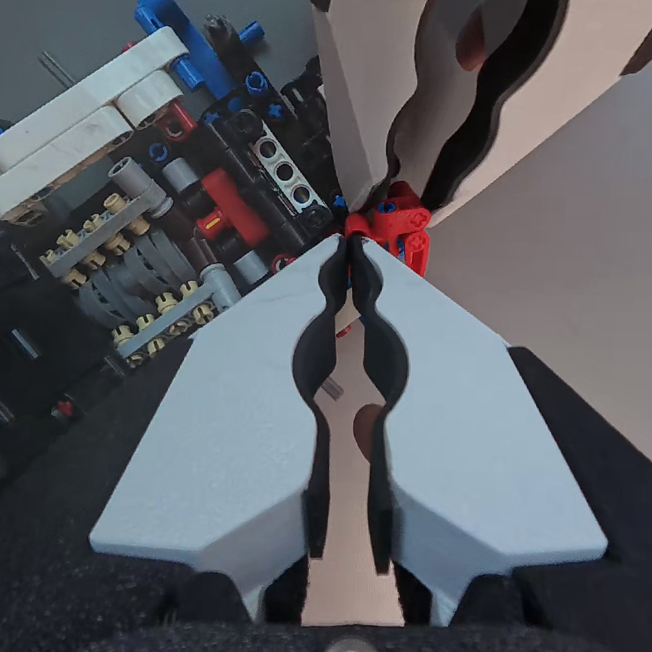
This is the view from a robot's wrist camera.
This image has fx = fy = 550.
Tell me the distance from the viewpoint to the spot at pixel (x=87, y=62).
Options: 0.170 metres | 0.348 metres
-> 0.170 metres
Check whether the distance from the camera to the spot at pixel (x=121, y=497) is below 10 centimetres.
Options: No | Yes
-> Yes
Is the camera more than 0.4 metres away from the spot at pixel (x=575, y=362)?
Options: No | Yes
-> No
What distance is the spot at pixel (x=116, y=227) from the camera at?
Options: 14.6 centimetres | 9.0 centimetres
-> 14.6 centimetres
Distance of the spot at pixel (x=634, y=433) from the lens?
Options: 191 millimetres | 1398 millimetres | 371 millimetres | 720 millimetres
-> 191 millimetres
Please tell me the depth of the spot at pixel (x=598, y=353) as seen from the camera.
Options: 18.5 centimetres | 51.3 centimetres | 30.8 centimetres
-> 18.5 centimetres
